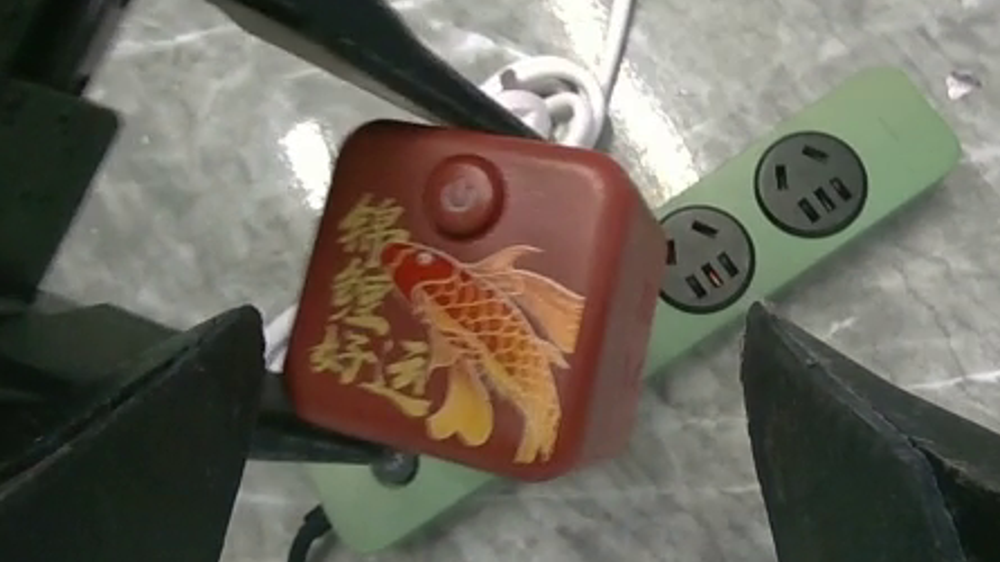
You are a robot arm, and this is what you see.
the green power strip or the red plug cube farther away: The green power strip.
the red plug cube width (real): 6 cm.
